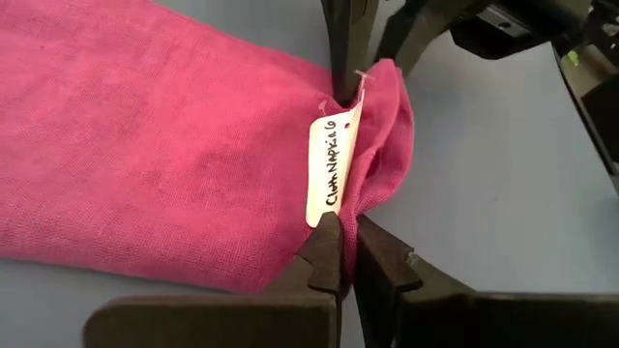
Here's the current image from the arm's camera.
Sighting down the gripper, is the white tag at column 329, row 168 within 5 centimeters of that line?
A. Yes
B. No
A. Yes
